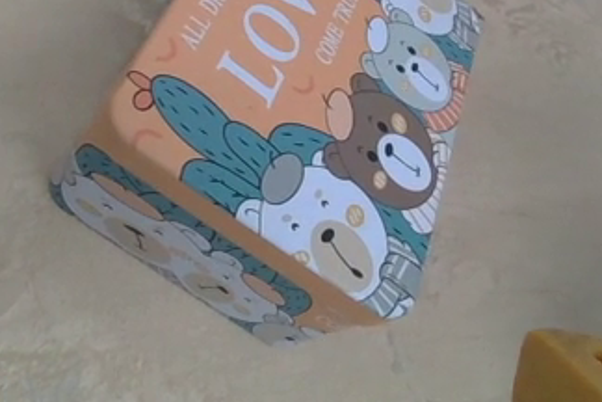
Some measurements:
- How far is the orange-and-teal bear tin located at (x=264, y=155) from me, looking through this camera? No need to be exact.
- Depth: 25 centimeters.
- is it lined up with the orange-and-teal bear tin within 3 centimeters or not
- no
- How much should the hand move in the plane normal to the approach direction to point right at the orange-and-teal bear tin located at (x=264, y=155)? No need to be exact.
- The gripper should go 1 centimeter right and 5 centimeters down.
